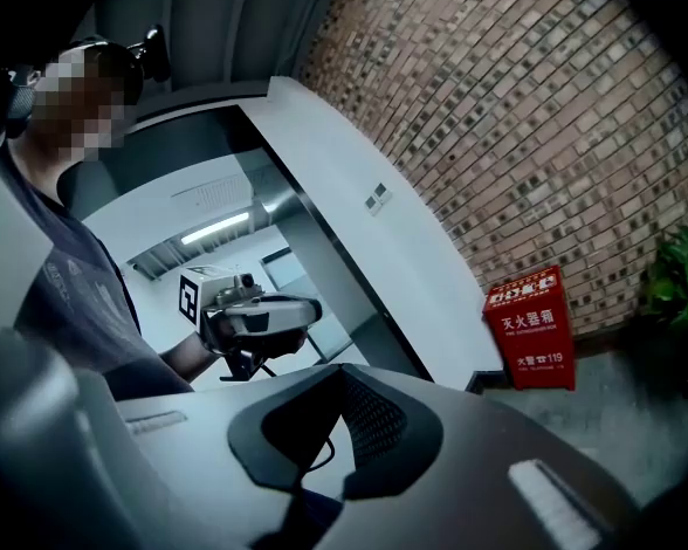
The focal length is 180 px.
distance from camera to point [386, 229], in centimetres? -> Approx. 95.3 cm
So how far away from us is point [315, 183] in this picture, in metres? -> Approx. 0.867 m
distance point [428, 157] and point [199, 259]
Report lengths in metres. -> Approx. 4.308 m
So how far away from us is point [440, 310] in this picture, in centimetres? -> Approx. 92.2 cm
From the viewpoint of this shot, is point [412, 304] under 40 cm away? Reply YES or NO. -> NO
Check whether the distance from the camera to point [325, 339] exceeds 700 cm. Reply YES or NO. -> NO
